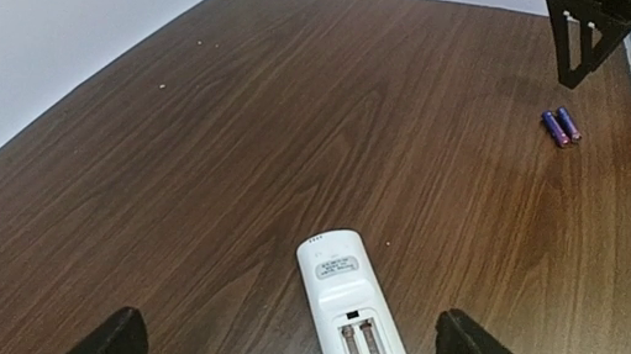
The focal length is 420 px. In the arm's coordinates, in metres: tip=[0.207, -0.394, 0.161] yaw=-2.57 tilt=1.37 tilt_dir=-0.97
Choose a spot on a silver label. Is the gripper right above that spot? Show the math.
Silver label: pixel (345, 264)
Spot straight below the gripper: below the image
Error right in the image ≈ 0.013 m
Error up in the image ≈ 0.106 m
Image right, in the arm's axes = (cos(yaw), sin(yaw)) = (cos(-2.57), sin(-2.57)) = (-0.841, -0.541)
Image up, in the arm's axes = (-sin(yaw), cos(yaw)) = (0.541, -0.841)
Move = error right * image right + error up * image up = 0.013 * (-0.841, -0.541) + 0.106 * (0.541, -0.841) = (0.046, -0.096) m
Target = tip + move = (0.207, -0.394) + (0.046, -0.096) = (0.253, -0.490) m
Length of the move = sqrt(0.046^2 + (-0.096)^2) = 0.106 m
Lined up (within 0.02 m)? 0.106 >= 0.02, so no
